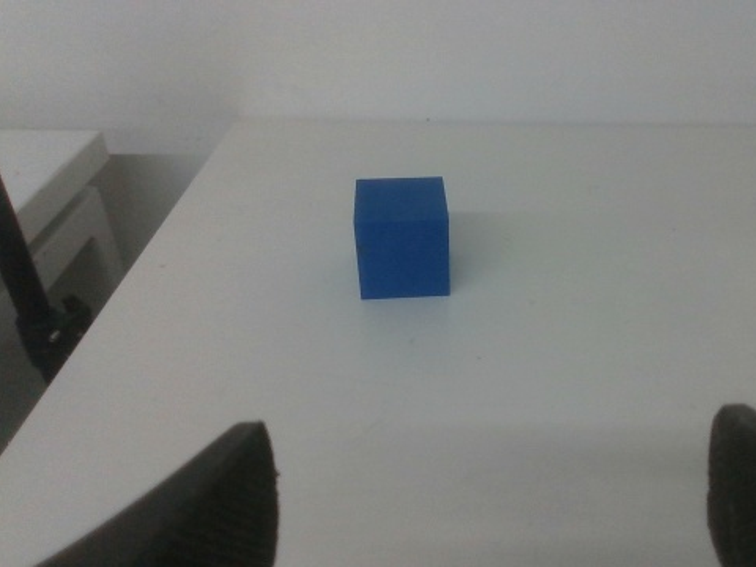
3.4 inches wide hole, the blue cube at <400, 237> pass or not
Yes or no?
yes
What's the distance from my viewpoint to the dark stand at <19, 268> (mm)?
That's 438 millimetres.
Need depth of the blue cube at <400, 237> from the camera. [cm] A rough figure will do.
The blue cube at <400, 237> sits about 38 centimetres away.
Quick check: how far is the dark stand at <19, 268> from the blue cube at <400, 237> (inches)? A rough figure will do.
Straight line: 10 inches.
